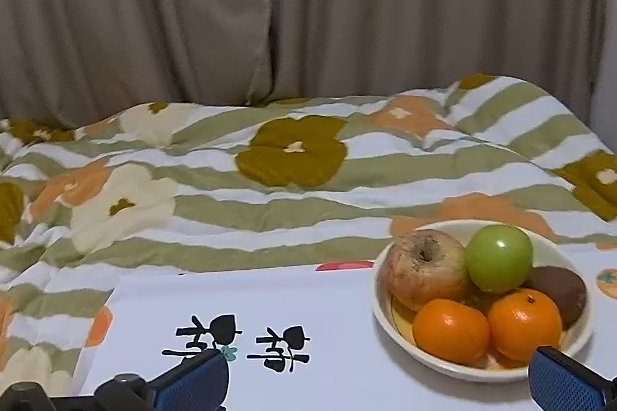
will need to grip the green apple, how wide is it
Somewhere near 54 mm.
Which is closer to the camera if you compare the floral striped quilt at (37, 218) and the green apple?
Pretty sure it's the green apple.
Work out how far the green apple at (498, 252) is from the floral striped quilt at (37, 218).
My estimate is 1000 mm.
